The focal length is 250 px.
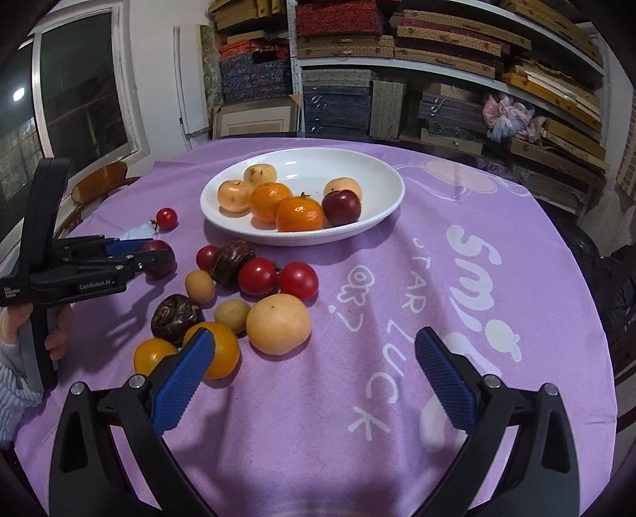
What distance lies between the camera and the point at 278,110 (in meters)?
1.197

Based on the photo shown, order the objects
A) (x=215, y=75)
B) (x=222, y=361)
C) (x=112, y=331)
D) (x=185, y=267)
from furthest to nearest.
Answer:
(x=215, y=75) > (x=185, y=267) > (x=112, y=331) > (x=222, y=361)

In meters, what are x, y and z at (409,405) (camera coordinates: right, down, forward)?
(0.059, 0.088, 0.123)

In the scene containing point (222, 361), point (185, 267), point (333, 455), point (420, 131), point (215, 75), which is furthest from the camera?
point (215, 75)

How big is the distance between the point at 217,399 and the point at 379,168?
0.333m

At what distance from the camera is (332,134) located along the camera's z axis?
4.225 feet

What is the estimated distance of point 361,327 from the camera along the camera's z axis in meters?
0.172

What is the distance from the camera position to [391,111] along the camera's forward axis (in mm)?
1088

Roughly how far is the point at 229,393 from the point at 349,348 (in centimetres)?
8.8

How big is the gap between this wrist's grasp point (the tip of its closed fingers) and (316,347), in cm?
4.1

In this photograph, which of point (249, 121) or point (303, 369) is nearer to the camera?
point (303, 369)

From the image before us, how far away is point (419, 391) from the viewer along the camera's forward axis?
5.11 inches

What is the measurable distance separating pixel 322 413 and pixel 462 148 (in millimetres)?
1342

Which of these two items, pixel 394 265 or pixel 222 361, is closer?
pixel 222 361

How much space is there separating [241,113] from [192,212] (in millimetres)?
1312

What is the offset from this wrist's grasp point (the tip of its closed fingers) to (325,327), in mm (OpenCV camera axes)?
(7, 12, 46)

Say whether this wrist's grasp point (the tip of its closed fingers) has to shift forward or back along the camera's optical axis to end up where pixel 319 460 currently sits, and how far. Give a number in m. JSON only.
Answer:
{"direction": "back", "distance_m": 0.024}

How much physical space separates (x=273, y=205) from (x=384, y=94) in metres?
1.220

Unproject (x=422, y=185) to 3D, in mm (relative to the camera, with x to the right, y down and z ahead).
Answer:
(162, -114, 328)

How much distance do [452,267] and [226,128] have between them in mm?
1601

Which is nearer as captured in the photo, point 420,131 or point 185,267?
point 185,267

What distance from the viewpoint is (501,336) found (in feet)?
0.497

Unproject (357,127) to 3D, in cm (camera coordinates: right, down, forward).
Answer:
(24.0, -75.3, 120.9)

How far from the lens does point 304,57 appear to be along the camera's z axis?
39.06 inches

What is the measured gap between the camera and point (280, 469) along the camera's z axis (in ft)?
0.331

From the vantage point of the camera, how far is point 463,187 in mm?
350

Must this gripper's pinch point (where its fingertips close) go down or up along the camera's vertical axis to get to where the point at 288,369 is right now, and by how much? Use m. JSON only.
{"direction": "down", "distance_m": 0.035}
